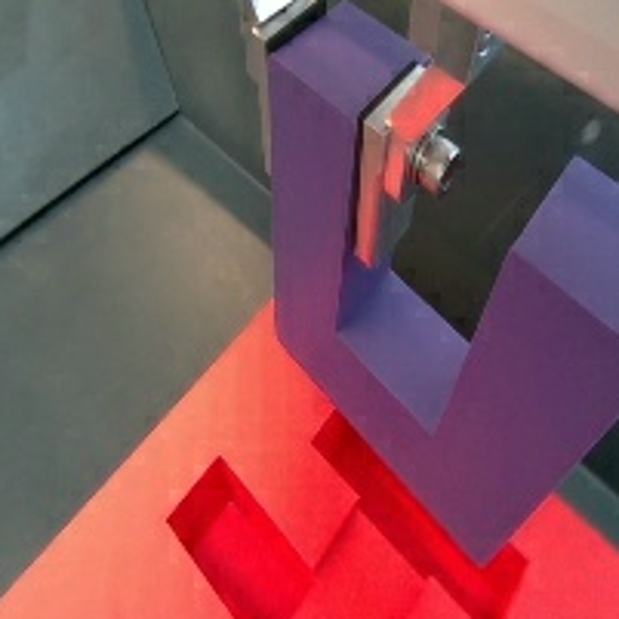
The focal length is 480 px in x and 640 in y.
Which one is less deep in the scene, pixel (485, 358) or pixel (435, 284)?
pixel (485, 358)

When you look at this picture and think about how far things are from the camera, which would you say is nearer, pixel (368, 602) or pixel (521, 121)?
Pixel (368, 602), I think.

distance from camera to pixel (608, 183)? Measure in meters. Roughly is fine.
The camera is 0.11 m from pixel (608, 183).

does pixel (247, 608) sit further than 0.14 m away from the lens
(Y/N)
Y

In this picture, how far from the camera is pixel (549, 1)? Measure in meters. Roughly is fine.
I'd say 0.06 m.

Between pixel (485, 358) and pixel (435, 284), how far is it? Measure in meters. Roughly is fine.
About 0.22 m, straight-line.

